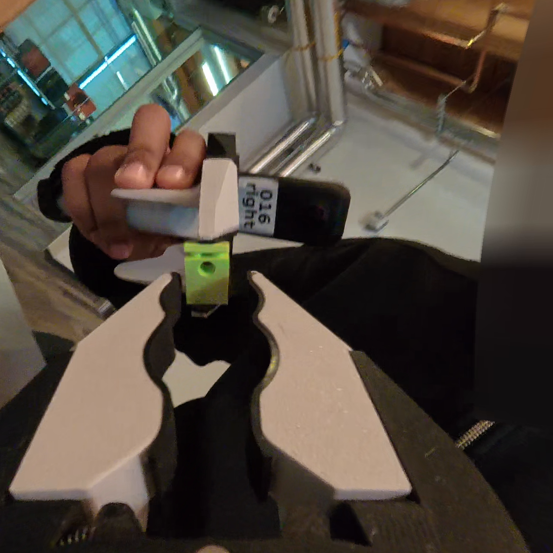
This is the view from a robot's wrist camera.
[request] How far back from the lens is point 219,114? Round it.
[reply] 3.0 metres
[request] How far back from the lens is point 339,161? Round it.
[reply] 3.3 metres
[request] How far back from the lens is point 479,91? Round it.
[reply] 3.0 metres
[request] How far back from the lens is point 387,225? Round it.
[reply] 2.9 metres
[request] How far back from the lens is point 90,342? Round it.
[reply] 0.1 metres
[request] How far back from the lens is point 361,306? Round it.
[reply] 0.4 metres
